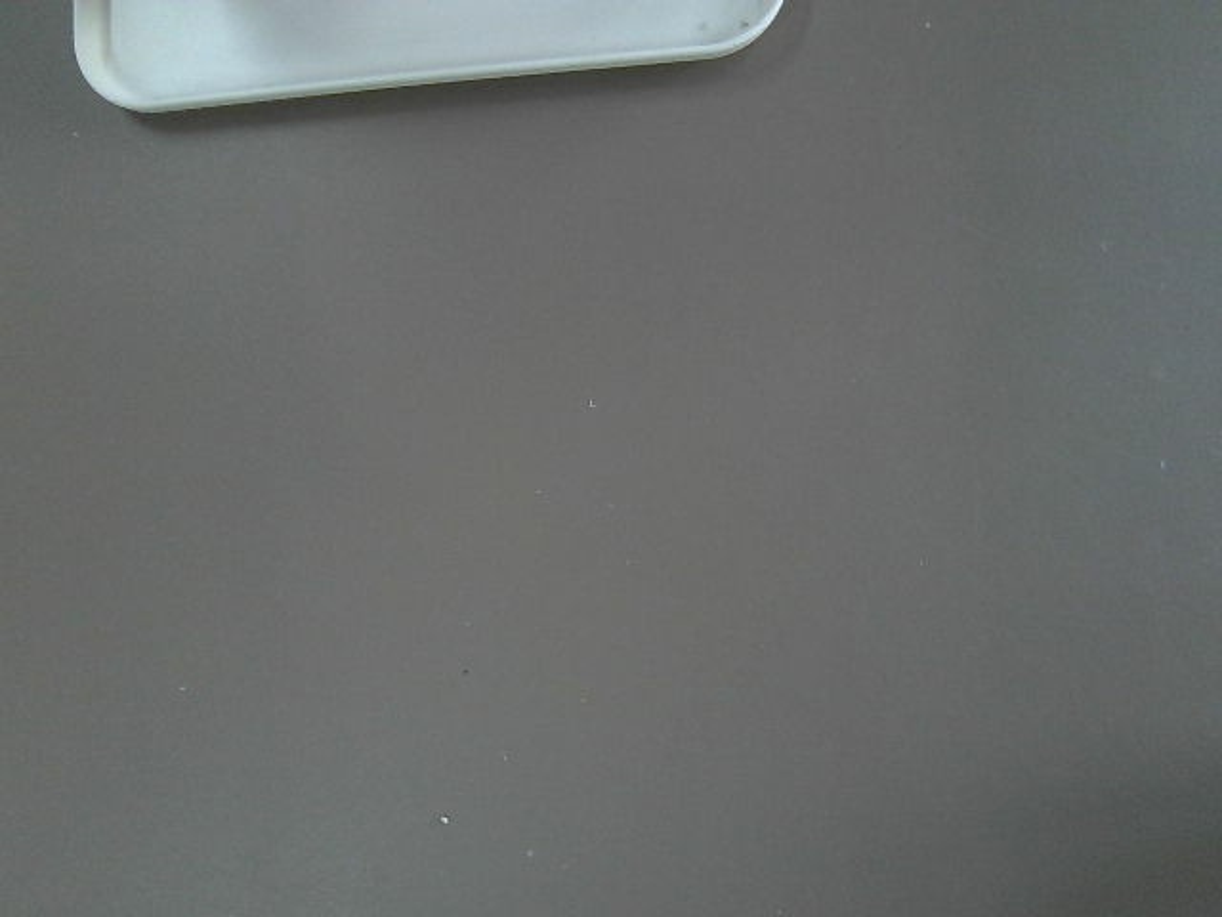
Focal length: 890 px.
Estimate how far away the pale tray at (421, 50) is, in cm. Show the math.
Real span ≈ 27.9 cm
Opposite edges: (77, 57), (715, 57)
Span in pixels = 715 − 77 = 638 px
Depth = focal length × real span / span in pixels = 890 × 27.9 / 638 = 38.9 cm
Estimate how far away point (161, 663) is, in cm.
38.1
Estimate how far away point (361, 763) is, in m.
0.37
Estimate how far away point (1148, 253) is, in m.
0.34
